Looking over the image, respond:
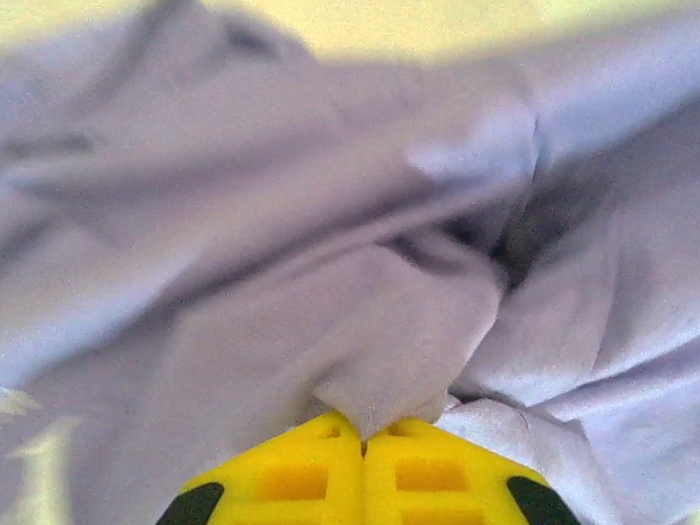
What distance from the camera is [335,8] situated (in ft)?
1.02

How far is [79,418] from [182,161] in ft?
0.41

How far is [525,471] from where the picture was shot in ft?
0.21

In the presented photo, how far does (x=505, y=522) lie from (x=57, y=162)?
24.9 cm

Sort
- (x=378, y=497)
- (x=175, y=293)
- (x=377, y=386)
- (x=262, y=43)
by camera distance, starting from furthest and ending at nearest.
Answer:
1. (x=262, y=43)
2. (x=175, y=293)
3. (x=377, y=386)
4. (x=378, y=497)

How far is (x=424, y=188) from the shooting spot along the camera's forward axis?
164mm

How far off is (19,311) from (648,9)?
491 millimetres

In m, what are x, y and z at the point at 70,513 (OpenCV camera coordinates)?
(-0.113, 0.101, 0.184)

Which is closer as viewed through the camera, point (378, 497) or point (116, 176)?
point (378, 497)

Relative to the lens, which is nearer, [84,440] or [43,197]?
[84,440]

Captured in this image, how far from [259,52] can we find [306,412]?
0.796 feet

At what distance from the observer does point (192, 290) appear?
0.19 metres

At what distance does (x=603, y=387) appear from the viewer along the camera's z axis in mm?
135

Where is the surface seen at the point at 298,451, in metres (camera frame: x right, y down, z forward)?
(-0.008, 0.030, 0.073)

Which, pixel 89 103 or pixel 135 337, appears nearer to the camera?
pixel 135 337

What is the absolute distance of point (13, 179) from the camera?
0.730ft

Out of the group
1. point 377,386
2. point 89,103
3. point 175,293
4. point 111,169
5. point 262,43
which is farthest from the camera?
point 262,43

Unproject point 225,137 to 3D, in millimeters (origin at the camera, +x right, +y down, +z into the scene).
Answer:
(-62, -62, 226)

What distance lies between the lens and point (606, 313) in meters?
0.12

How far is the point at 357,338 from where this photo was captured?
10.4cm

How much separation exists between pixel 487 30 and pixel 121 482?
35.4 centimetres

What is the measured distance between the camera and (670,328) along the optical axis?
0.383ft

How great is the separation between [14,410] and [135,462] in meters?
0.07
